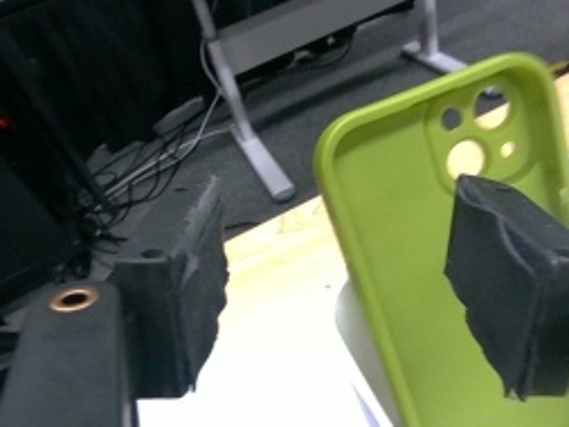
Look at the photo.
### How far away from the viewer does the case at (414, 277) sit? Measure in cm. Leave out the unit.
15.7

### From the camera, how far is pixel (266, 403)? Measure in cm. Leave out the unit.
24.6

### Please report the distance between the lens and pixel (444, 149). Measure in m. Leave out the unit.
0.149

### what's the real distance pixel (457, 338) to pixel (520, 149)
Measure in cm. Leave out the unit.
6.6

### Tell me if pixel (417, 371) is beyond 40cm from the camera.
no

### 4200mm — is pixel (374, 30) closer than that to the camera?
yes

